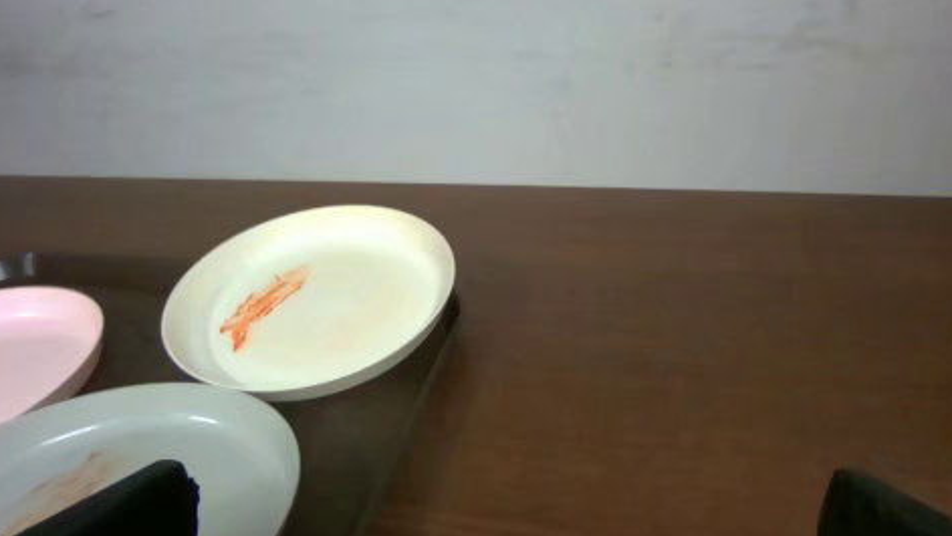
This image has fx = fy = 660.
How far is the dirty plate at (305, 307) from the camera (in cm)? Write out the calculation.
Real size: about 18.5 cm
Edges: (163, 340), (455, 267)
Size in pixels = sqrt((455 - 163)^2 + (340 - 267)^2) = 301 px
Depth = focal length * real size / size in pixels = 660 * 18.5 / 301 = 40.6 cm
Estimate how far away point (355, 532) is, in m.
0.295
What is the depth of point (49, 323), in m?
0.446
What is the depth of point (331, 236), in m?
0.495
